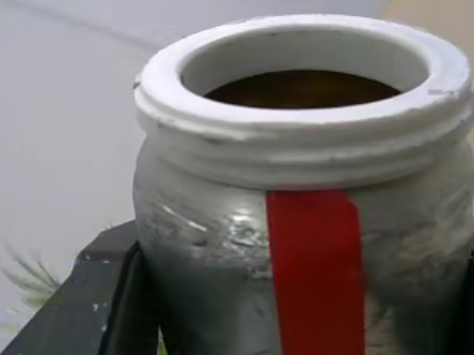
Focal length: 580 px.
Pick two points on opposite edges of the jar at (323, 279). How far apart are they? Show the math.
True span ≈ 4.0 cm
Edges: (153, 277), (463, 281)
Span in pixels = √((463 − 153)² + (281 − 277)²) = 310 px
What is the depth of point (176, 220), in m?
0.070
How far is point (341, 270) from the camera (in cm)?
6.4
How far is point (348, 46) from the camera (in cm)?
8.1
